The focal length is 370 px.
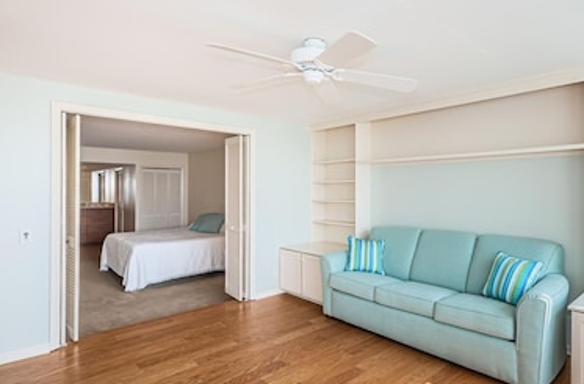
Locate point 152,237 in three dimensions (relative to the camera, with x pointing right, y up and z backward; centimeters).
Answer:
(-222, -75, -644)

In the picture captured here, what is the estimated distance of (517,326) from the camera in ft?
7.74

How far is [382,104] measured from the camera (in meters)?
3.86

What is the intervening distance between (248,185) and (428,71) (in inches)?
102

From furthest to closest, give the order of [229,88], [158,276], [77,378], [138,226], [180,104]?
1. [138,226]
2. [158,276]
3. [180,104]
4. [229,88]
5. [77,378]

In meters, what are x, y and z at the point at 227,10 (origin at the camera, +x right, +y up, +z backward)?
(-0.31, 0.95, -1.98)

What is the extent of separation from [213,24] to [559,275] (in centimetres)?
313

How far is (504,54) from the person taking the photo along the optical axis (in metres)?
2.38

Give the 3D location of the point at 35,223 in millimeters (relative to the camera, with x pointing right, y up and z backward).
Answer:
(-2113, -263, -3410)

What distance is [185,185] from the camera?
30.7 feet

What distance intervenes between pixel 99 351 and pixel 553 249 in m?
3.90

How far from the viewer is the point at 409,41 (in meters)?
2.24

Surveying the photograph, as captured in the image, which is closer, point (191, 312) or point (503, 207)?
point (503, 207)

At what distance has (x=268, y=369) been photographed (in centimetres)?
292

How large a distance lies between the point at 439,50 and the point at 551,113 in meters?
1.41

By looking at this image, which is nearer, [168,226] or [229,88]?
[229,88]

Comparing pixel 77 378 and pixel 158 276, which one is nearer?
pixel 77 378

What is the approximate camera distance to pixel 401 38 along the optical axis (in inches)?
86.8

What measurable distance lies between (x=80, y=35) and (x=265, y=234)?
9.70ft

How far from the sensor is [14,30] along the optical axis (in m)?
2.43

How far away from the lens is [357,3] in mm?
1823

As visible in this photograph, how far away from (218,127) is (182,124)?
41 centimetres

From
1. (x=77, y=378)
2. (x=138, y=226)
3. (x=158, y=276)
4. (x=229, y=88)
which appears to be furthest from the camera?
(x=138, y=226)
